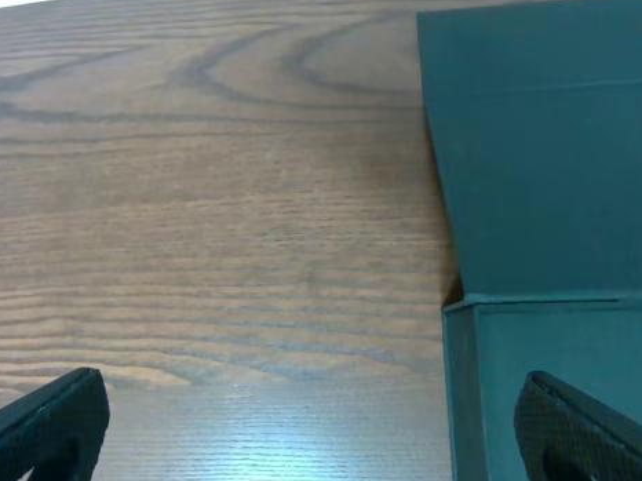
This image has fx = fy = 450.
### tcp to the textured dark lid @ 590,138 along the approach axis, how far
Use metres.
Around 0.242 metres.

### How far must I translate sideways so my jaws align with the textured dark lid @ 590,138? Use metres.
Right 0.200 metres.

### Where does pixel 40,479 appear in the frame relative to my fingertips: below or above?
Below.

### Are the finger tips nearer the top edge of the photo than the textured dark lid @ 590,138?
No.

